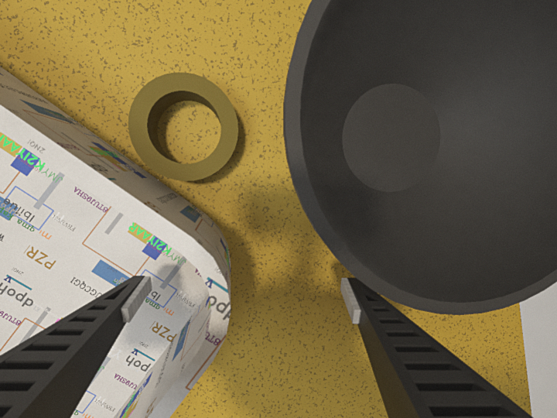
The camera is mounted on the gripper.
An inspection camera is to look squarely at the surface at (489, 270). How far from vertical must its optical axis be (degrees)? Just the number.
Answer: 74
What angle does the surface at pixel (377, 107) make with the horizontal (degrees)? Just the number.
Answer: 0
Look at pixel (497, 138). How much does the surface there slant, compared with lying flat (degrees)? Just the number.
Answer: 51
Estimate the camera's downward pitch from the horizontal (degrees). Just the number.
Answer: 79
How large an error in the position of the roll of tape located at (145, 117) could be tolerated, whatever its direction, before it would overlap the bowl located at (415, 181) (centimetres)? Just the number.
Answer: 2.8
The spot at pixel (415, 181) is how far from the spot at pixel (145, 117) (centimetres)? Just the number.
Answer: 14.5
